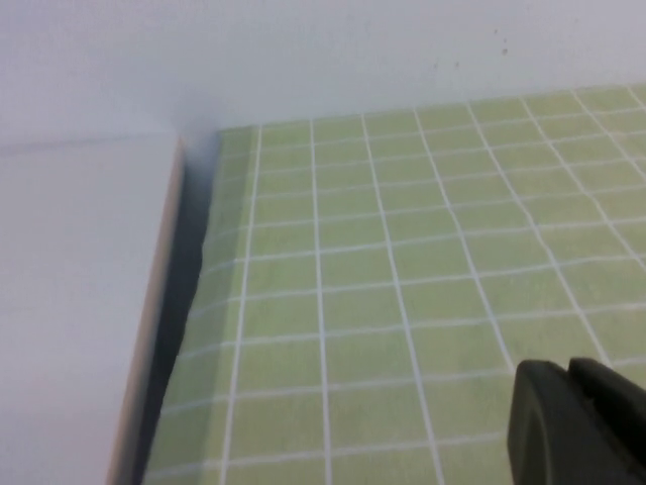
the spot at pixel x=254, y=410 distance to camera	33.0cm
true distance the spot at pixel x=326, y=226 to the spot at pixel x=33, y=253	22.9cm
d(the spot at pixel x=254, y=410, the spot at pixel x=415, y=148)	31.3cm
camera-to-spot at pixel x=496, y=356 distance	34.6cm
